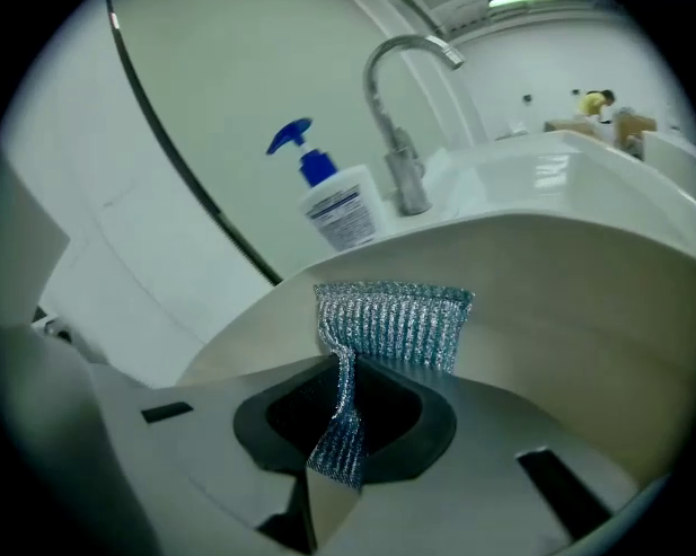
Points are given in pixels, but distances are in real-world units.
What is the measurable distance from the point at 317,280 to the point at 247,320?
0.198 feet

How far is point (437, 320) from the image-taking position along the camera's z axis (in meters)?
0.09

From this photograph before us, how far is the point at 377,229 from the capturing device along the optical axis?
0.14 metres

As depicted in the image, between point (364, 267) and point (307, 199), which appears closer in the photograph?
point (364, 267)

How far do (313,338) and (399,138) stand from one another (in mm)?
296

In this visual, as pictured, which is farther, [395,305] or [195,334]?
[195,334]

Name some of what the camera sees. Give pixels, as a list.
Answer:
- soft mesh scrubber (389, 323)

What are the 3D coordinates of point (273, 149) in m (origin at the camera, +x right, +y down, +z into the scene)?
(-0.066, -0.113, 0.122)

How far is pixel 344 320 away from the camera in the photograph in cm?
10.9

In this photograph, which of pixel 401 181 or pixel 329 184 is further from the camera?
pixel 401 181

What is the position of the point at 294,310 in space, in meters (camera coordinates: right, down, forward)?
(-0.039, 0.024, 0.123)

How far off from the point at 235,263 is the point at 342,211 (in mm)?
119

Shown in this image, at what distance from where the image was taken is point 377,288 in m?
0.11

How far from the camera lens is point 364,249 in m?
0.10

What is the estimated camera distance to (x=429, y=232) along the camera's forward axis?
3.13 inches

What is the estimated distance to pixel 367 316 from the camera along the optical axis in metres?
0.10

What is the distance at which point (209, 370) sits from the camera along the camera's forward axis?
0.12m

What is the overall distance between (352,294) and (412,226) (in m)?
0.20
